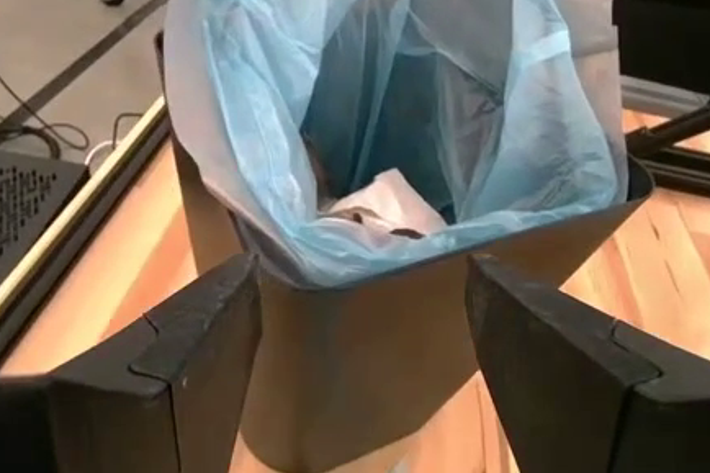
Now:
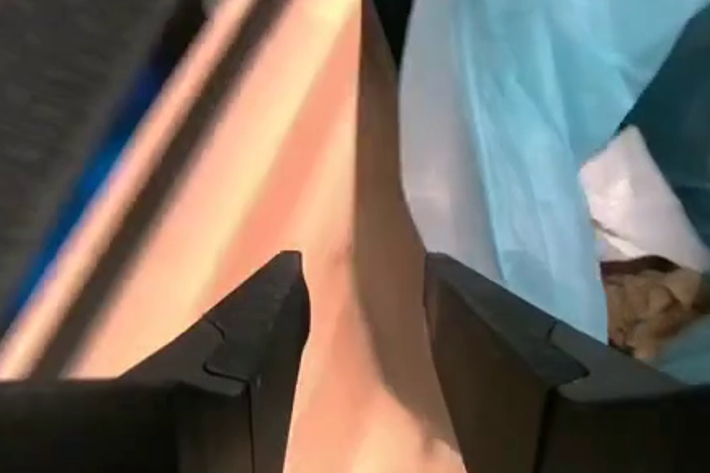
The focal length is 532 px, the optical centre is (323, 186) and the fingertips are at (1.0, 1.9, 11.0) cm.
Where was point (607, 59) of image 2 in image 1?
[293, 43]
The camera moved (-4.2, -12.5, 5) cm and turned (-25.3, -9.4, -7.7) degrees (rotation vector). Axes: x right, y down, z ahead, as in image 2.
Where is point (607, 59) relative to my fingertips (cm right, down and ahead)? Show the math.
Match in image 1: (293, 43)
Lens distortion: small
Without the rotation = (293, 43) rotated by (25.3, 9.4, 7.7) degrees = (430, -266)
Parallax in y = -266 - 59 = -325 px
Pixels from centre = -266 - 186 = -452 px
Depth = (focal length × move down - pixels from centre × move ahead) / parallax = (532 × (-12.5) - (-452) × 5) / (-325) = (-6650 - (-2260)) / (-325) = -4390 / (-325) = 13.5 cm
Right of the camera = (x - centre x) × depth / focal length = (607 - 323) × 13.5 / 532 = 7.2 cm
Down from the camera = (y - centre y) × depth / focal length = (59 - 186) × 13.5 / 532 = -3.2 cm
From the fingertips = (right, down, depth) - fingertips = (7.2, -3.2, 13.5) - (1.0, 1.9, 11.0) = (6.2, -5.1, 2.5) cm
Between the fingers? no
